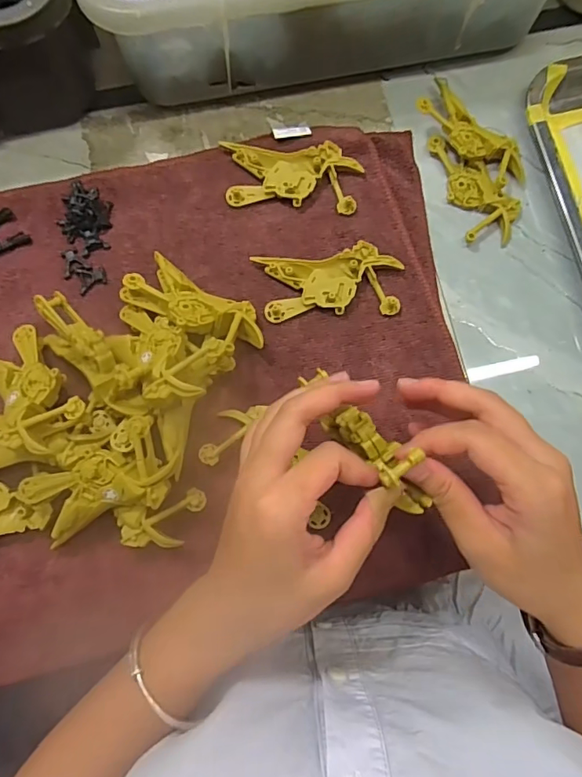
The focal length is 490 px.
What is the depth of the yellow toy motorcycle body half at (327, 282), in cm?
35.7
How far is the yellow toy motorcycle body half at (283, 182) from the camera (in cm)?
37.3
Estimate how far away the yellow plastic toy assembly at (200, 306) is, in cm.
33.8
